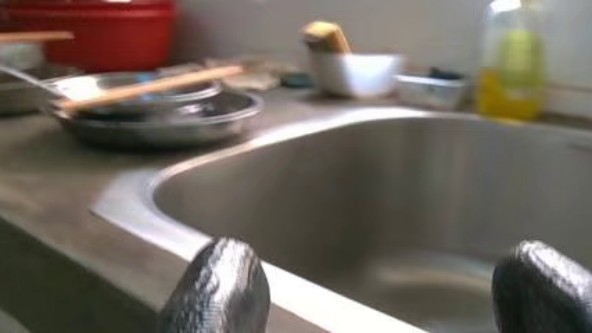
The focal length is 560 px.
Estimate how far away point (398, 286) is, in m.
0.660
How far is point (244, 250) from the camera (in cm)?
9.3
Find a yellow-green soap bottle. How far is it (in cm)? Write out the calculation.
Location: (508, 61)
Endpoints: (486, 27), (541, 32)
Apparent size = √((541 - 486)² + (32 - 27)²) = 55 px
Physical size ≈ 6.1 cm
Depth = focal length · physical size / apparent size = 560 · 6.1 / 55 = 62.1 cm
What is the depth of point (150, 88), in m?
0.457
